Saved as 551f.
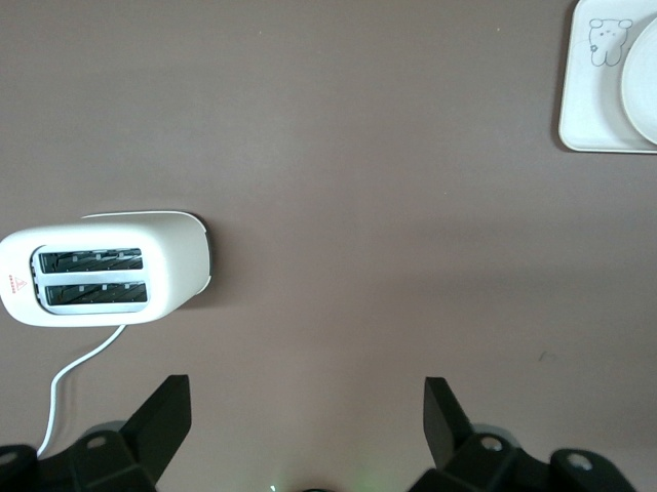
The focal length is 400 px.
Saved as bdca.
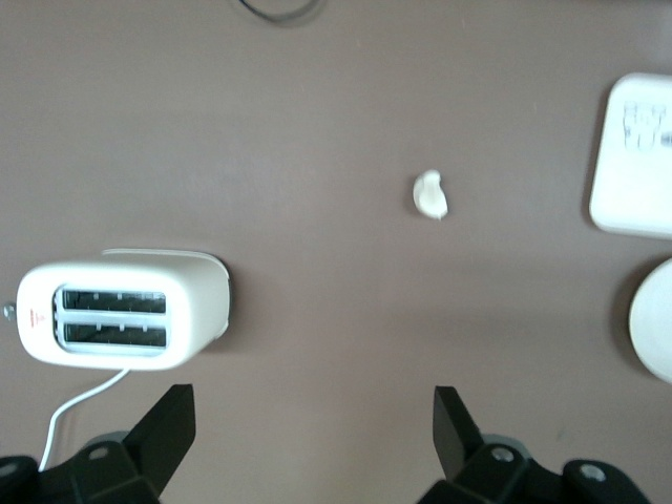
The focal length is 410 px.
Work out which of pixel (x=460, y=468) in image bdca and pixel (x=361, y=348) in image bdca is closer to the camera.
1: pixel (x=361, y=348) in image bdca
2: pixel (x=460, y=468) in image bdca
2
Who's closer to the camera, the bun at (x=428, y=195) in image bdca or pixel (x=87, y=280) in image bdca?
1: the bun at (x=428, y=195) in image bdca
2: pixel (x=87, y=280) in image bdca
2
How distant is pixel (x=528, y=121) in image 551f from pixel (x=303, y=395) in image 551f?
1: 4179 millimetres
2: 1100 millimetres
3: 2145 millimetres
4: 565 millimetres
4
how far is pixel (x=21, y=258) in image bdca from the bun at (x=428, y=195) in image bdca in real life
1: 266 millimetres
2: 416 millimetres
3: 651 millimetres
3
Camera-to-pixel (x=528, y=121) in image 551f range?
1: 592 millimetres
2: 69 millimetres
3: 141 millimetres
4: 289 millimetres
1
